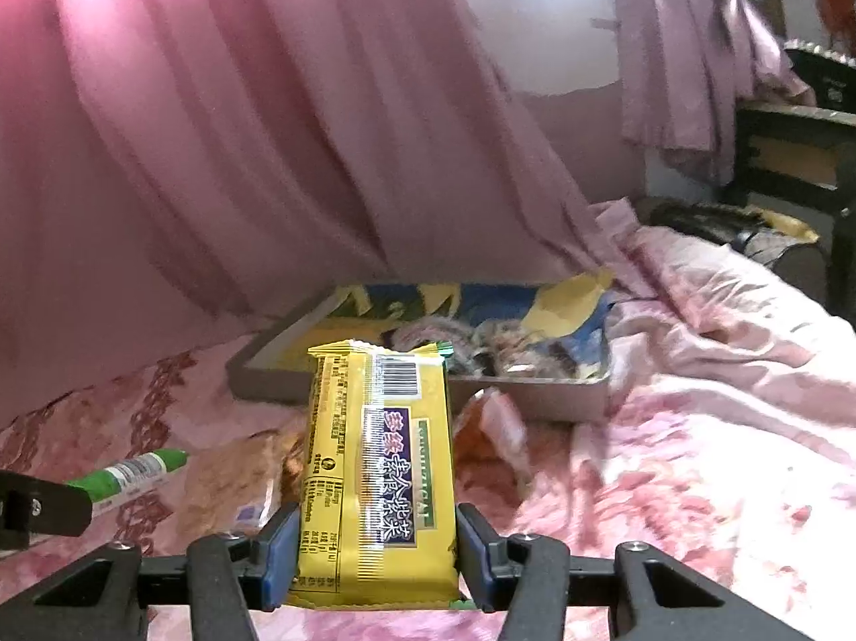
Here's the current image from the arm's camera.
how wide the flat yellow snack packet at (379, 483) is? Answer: 43 mm
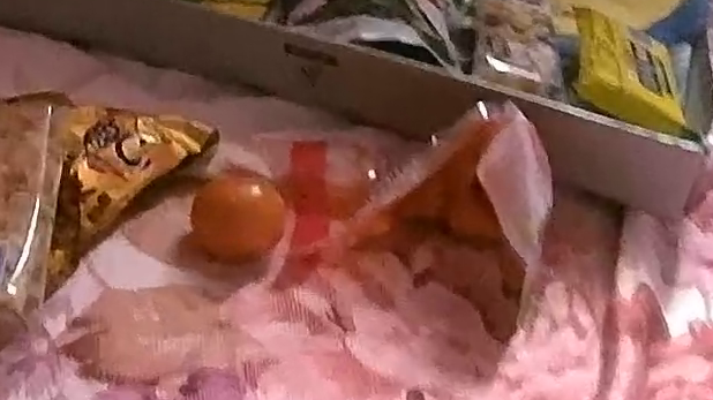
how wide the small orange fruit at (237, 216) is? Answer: 34 mm
